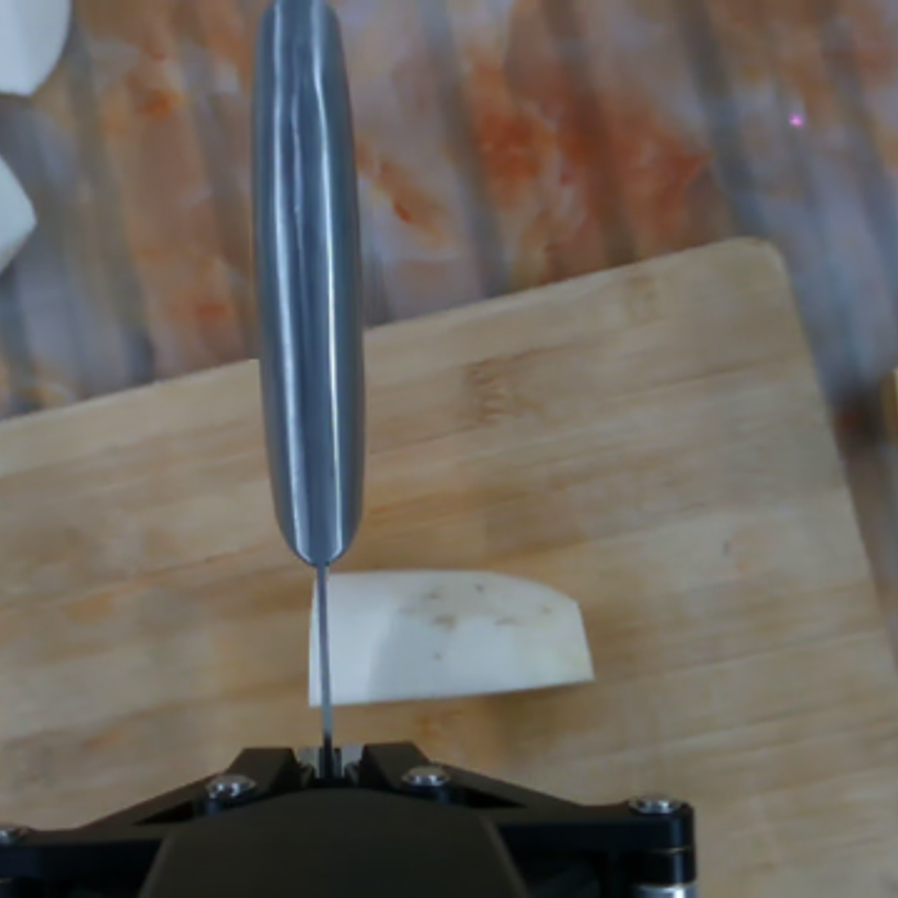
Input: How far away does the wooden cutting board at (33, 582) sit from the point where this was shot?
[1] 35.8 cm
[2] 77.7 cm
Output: [1] 35.8 cm
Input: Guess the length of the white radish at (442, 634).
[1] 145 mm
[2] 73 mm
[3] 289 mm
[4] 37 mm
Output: [2] 73 mm
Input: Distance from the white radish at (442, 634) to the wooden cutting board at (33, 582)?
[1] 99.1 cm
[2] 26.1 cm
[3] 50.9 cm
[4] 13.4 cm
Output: [4] 13.4 cm
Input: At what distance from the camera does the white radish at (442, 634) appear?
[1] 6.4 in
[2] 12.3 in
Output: [2] 12.3 in
